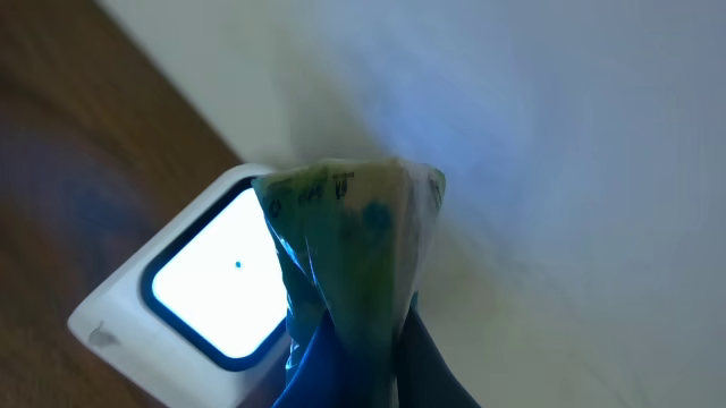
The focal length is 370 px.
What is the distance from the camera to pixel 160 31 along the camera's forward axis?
0.251 m

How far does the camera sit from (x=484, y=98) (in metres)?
0.170

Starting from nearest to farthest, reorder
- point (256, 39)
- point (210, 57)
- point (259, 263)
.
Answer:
point (259, 263) → point (256, 39) → point (210, 57)

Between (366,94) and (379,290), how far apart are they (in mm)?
146

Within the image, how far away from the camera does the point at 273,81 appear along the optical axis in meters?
0.227

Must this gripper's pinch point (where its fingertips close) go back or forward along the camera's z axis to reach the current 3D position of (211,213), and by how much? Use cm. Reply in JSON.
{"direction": "forward", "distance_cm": 8.9}

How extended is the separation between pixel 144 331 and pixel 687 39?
0.242m

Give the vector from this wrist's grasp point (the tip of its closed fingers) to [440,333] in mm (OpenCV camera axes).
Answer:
(67, 74, 208)

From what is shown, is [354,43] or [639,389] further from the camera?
[639,389]

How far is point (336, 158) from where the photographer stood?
0.775 feet

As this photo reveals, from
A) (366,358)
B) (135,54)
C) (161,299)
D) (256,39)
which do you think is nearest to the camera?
(366,358)

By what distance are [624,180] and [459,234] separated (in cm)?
9.0

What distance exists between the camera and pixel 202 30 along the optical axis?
232 millimetres

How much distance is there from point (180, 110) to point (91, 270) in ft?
0.416

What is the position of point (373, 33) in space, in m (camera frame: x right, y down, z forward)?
(0.007, -0.082, 0.178)

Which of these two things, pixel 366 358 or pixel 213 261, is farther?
pixel 213 261

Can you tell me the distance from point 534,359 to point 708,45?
217 millimetres

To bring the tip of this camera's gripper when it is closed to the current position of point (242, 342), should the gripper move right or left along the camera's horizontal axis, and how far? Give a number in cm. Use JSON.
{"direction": "left", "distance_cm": 5.9}

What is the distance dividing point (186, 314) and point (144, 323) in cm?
1.8

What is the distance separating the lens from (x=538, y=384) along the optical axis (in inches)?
11.03

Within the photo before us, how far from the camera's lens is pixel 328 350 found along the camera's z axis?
0.069 m

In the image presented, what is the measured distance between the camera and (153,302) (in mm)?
168

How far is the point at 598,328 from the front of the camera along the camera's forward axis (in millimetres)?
217

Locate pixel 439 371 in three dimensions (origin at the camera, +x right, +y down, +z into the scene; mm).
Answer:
(13, 28, 61)

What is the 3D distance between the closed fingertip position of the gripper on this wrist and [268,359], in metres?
0.114

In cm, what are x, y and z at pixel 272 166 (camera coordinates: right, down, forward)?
(-6.5, -2.7, 27.7)

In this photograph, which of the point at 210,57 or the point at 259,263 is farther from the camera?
the point at 210,57
